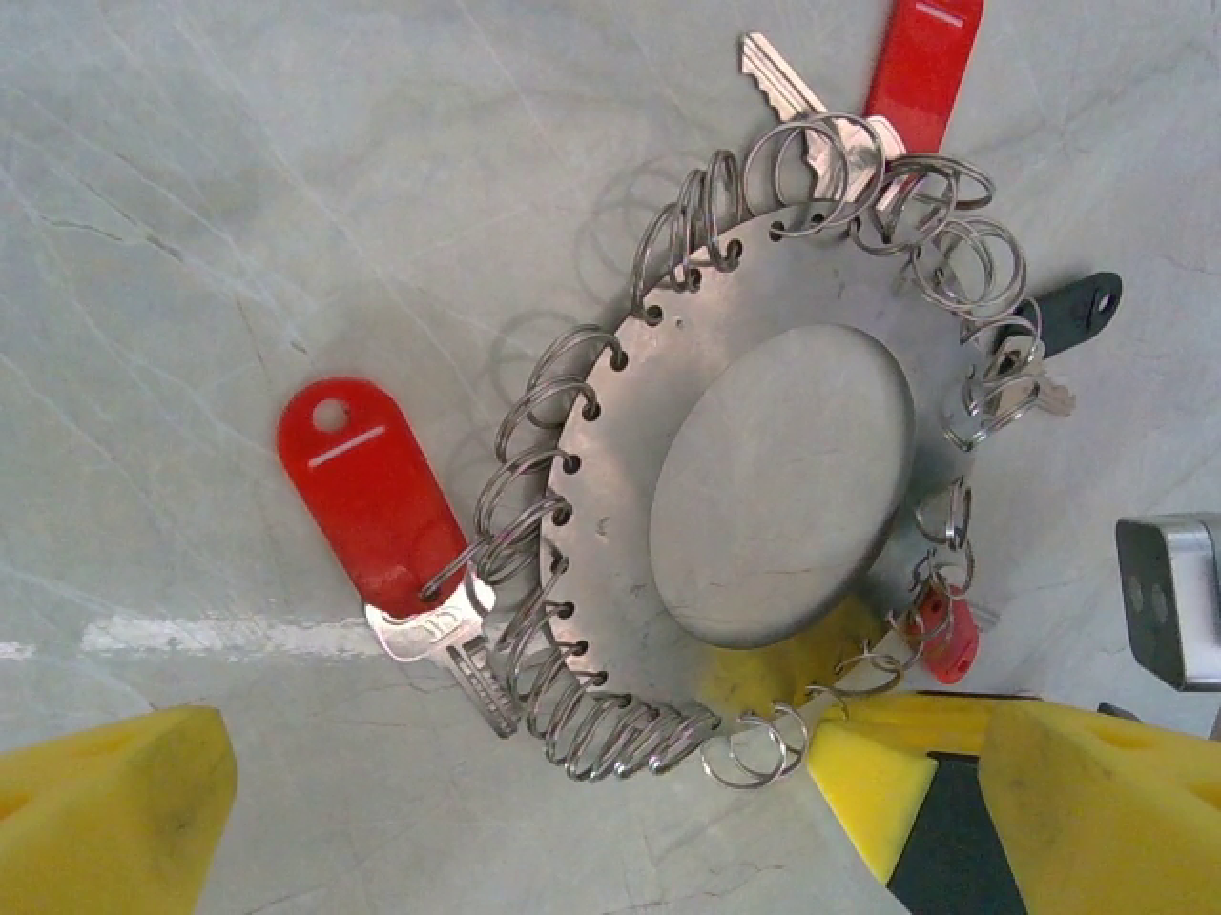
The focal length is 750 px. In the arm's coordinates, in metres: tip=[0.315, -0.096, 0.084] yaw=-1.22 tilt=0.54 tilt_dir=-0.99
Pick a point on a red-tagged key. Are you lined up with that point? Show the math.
Red-tagged key: pixel (353, 462)
Spot straight below the gripper: (437, 551)
Gap right in the image ≈ -0.013 m
Gap up in the image ≈ 0.021 m
Image right, in the arm's axes = (cos(yaw), sin(yaw)) = (cos(-1.22), sin(-1.22)) = (0.344, -0.939)
Image up, in the arm's axes = (-sin(yaw), cos(yaw)) = (0.939, 0.344)
Move = gap right × image right + gap up × image up = -0.013 × (0.344, -0.939) + 0.021 × (0.939, 0.344) = (0.015, 0.019) m
New position = tip + move = (0.315, -0.096) + (0.015, 0.019) = (0.330, -0.077) m
Length of the move = √(0.015² + 0.019²) = 0.024 m
Lined up (within 0.02 m)? 0.024 ≥ 0.02, so no
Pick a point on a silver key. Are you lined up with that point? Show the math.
Silver key: pixel (447, 633)
Spot straight below the gripper: (437, 551)
Gap right in the image ≈ 0.002 m
Gap up in the image ≈ -0.021 m
Image right, in the arm's axes = (cos(yaw), sin(yaw)) = (cos(-1.22), sin(-1.22)) = (0.344, -0.939)
Image up, in the arm's axes = (-sin(yaw), cos(yaw)) = (0.939, 0.344)
Move = gap right × image right + gap up × image up = 0.002 × (0.344, -0.939) + (-0.021) × (0.939, 0.344) = (-0.019, -0.009) m
New position = tip + move = (0.315, -0.096) + (-0.019, -0.009) = (0.296, -0.105) m
Length of the move = √((-0.019)² + (-0.009)²) = 0.021 m
Lined up (within 0.02 m)? 0.021 ≥ 0.02, so no
